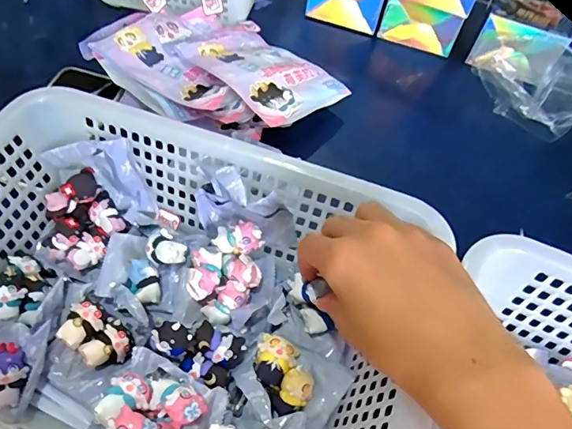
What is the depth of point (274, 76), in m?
0.482
